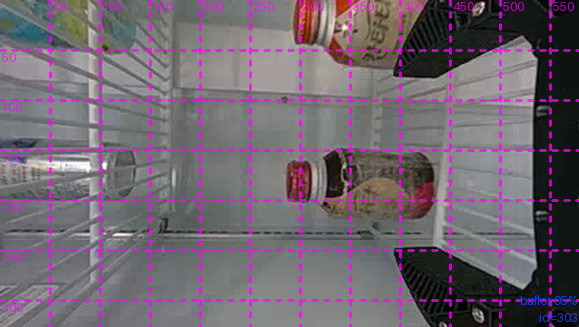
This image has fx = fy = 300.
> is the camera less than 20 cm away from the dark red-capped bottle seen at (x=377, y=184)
no
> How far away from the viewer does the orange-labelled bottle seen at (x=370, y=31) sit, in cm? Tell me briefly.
24 cm.
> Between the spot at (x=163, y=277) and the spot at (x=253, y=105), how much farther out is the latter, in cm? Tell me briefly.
Approximately 15 cm.
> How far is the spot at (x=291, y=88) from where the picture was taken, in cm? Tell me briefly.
Maybe 40 cm.
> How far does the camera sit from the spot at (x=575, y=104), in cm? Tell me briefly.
Roughly 7 cm.
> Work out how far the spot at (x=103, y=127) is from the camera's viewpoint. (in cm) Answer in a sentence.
I'd say 22 cm.
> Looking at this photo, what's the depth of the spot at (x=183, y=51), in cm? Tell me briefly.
Depth: 38 cm.
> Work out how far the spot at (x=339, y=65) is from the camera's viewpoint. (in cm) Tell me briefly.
40 cm, roughly.
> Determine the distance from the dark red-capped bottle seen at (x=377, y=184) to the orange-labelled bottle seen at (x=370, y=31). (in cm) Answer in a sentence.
It's about 13 cm.
